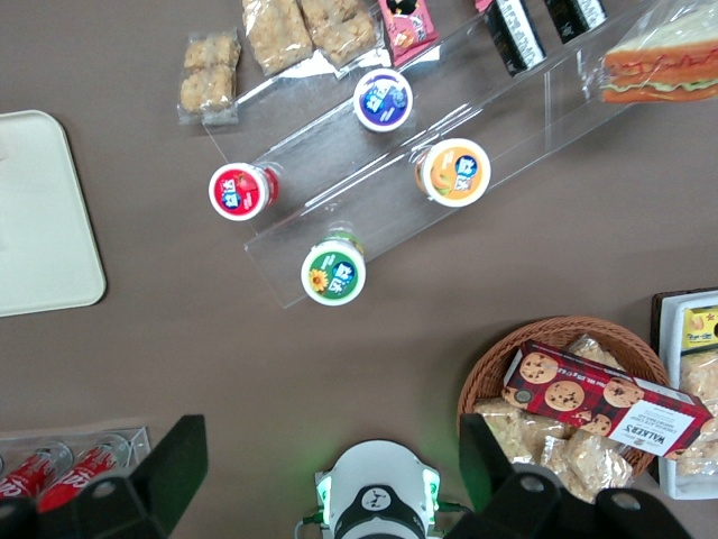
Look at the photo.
The in-plane displacement between the gripper axis and the sandwich at (666, 64) amounts to 256mm right and 195mm up.
Along the tool axis, the sandwich at (666, 64) sits beyond the tool tip by 224mm.
